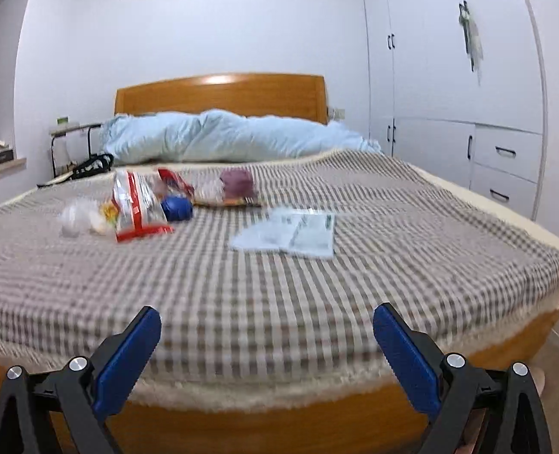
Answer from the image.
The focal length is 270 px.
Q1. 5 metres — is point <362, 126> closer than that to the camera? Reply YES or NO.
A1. YES

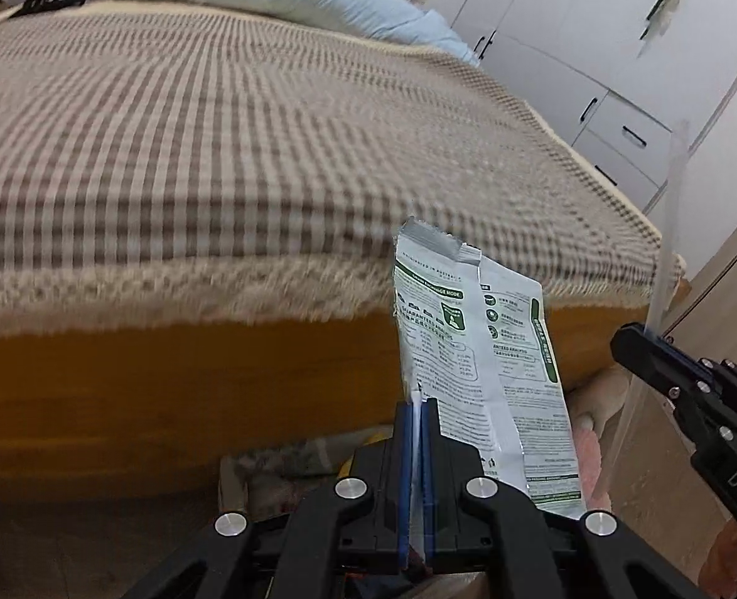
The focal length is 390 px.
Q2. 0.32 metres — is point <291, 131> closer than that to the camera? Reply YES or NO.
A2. YES

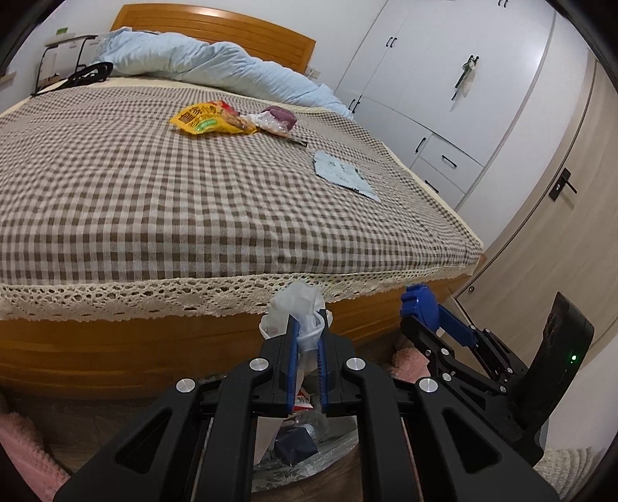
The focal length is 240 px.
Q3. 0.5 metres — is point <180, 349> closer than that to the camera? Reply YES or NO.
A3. YES

